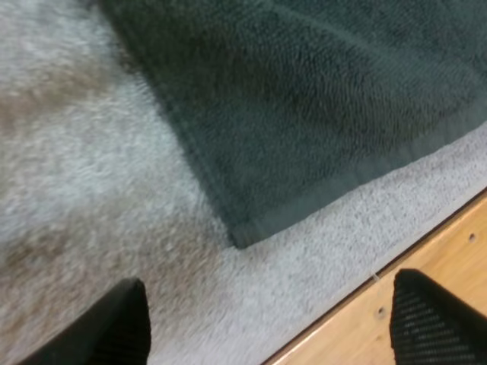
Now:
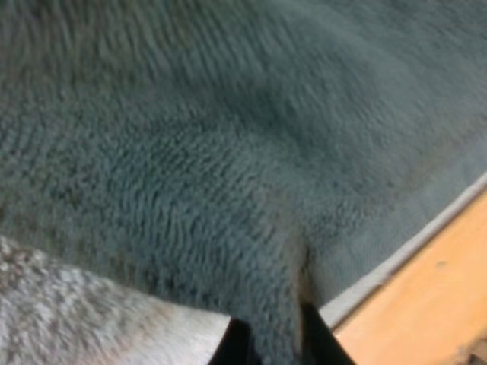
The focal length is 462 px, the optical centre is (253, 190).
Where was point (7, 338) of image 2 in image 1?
[174, 204]
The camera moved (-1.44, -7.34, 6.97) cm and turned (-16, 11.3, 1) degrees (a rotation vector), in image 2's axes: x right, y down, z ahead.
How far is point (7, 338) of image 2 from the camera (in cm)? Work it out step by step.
Same point in image 1: (174, 204)
Lens distortion: small
With the camera's turn undone = (174, 204) rotated by (16, -11.3, -1) degrees = (70, 72)
Shift in y = 72 - 338 = -266 px
Pixels from centre = 72 - 190 = -118 px
Depth = (focal length × move down - pixels from centre × move ahead) / shift = (462 × (-7.34) - (-118) × 6.97) / (-266) = (-3391.08 - (-822.46)) / (-266) = -2568.62 / (-266) = 9.7 cm
